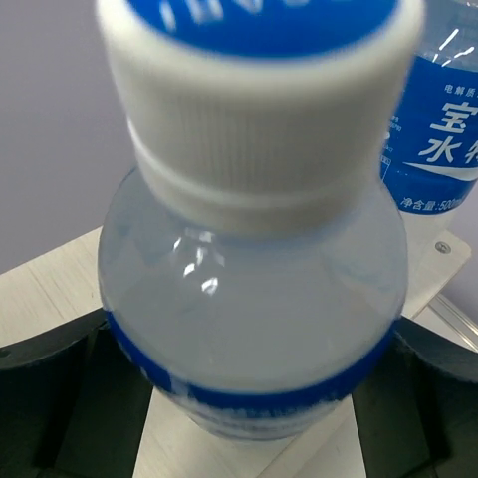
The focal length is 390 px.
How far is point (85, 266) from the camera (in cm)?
26.1
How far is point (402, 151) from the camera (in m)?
0.167
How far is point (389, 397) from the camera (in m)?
0.089
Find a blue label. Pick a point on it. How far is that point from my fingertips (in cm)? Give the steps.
Where the fingertips would meet: pixel (253, 288), depth ≈ 14.9 cm
Blue label: pixel (453, 117), depth ≈ 14.8 cm
Forward = object depth − fingertip depth = 14.8 − 14.9 = -0.1 cm
Right of the fingertips ≈ 7.6 cm
Down from the fingertips ≈ -6.5 cm
Distance = √(forward² + right² + down²) = √((-0.1)² + 7.6² + (-6.5)²) = 10.0 cm
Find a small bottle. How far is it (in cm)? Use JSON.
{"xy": [473, 69], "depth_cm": 13.9}
